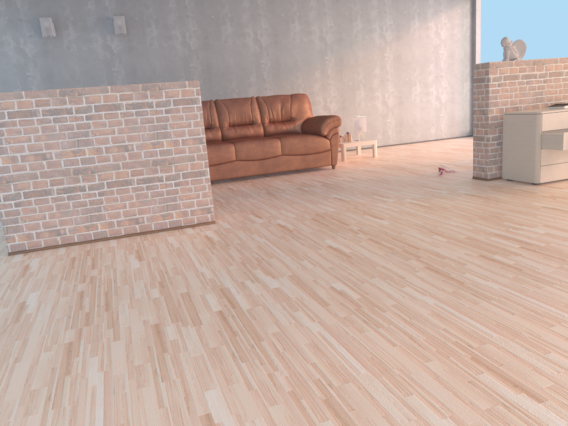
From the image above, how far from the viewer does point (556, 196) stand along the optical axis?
3.73m

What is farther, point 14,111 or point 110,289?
point 14,111

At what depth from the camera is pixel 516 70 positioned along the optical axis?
4.43 m

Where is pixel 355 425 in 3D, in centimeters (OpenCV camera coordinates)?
(19, 57, 131)

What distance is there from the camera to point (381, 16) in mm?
7828

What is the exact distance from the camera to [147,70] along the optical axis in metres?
6.80

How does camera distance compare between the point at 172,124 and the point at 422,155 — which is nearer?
the point at 172,124

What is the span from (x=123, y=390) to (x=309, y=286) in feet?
3.29

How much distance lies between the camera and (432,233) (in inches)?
119

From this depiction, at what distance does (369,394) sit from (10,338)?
149 cm

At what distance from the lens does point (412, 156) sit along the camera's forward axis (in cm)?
676

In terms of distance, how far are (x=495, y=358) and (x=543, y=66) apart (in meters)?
3.85

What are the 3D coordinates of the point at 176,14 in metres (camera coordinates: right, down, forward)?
(-1.48, -2.74, 6.80)

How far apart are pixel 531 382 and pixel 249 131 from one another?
5182 mm

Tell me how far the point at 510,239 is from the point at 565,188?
62.8 inches

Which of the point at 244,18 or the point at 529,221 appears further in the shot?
the point at 244,18

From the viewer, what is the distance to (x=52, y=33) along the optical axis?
6.19 meters

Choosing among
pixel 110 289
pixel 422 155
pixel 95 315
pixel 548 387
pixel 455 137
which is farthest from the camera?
pixel 455 137

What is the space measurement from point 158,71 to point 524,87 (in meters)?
4.67

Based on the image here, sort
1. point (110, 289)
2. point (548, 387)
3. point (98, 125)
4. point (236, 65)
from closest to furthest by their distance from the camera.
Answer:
point (548, 387) → point (110, 289) → point (98, 125) → point (236, 65)

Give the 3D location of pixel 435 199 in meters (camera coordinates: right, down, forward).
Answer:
(1.22, -0.11, 3.96)

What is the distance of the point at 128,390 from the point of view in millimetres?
1564

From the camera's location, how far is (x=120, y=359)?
1.77 meters
